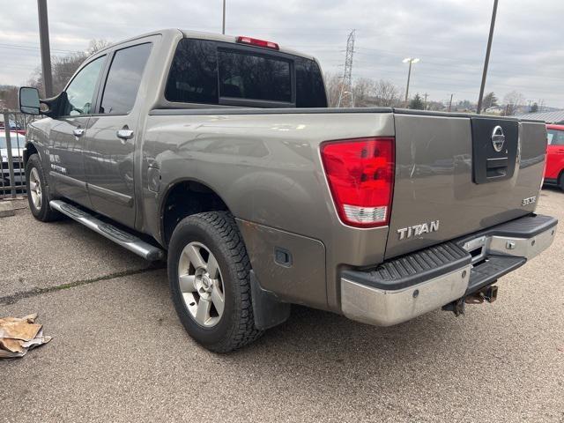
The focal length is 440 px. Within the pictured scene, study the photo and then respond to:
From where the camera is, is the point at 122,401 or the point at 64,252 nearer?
the point at 122,401

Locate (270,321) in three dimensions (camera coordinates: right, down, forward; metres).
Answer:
(-0.06, 0.61, 2.44)

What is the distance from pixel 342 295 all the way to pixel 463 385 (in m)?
1.15

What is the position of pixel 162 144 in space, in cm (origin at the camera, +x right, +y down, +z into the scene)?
(-79, -45, 290)

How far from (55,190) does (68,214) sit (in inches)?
24.2

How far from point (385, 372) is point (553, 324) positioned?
1.62 metres

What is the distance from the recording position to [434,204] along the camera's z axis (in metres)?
2.16

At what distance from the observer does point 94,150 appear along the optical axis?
12.2ft

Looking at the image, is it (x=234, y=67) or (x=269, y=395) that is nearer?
(x=269, y=395)

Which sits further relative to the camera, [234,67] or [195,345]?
[234,67]

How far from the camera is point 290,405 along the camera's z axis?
2.31 metres

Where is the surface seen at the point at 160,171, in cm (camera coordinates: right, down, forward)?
(-81, -27, 292)

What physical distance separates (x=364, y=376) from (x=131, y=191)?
6.90 ft

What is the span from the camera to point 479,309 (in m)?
3.56

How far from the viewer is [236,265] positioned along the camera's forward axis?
2.41 meters

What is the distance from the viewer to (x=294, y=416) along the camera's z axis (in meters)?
2.23

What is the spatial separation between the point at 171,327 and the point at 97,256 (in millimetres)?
1792

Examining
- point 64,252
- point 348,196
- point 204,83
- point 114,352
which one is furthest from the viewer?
point 64,252

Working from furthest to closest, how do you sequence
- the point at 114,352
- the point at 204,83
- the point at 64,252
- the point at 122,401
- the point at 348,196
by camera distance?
the point at 64,252, the point at 204,83, the point at 114,352, the point at 122,401, the point at 348,196

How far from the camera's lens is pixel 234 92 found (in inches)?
142

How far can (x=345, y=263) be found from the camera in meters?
1.92

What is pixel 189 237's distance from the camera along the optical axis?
107 inches

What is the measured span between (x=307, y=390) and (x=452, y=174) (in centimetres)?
141
